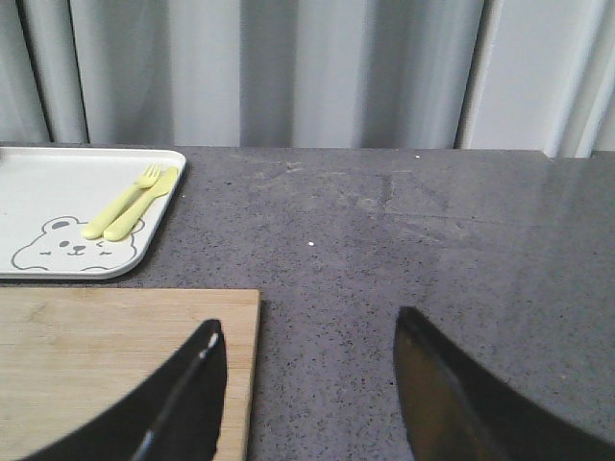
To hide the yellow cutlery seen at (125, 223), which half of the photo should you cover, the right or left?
left
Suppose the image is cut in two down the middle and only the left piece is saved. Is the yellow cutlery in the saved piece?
yes
